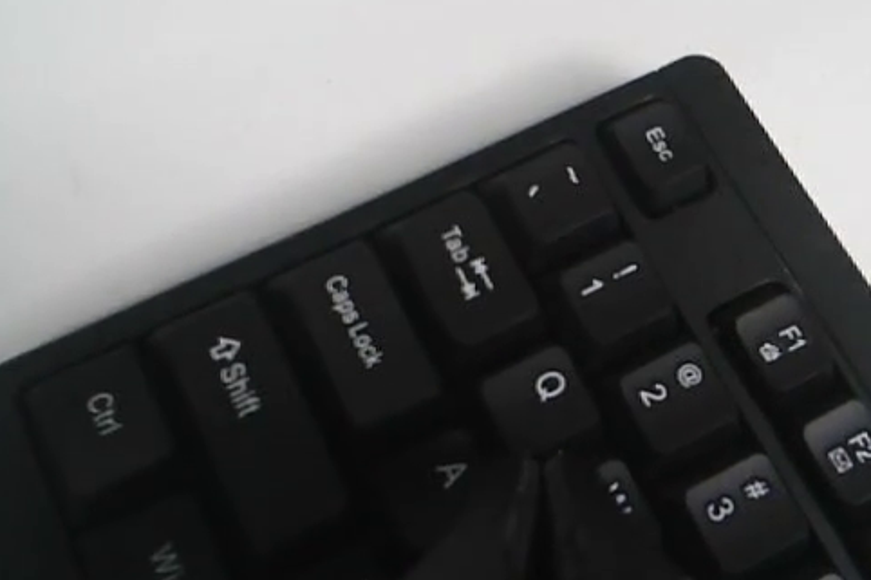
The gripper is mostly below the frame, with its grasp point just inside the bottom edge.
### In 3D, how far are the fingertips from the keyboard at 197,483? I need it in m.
0.050

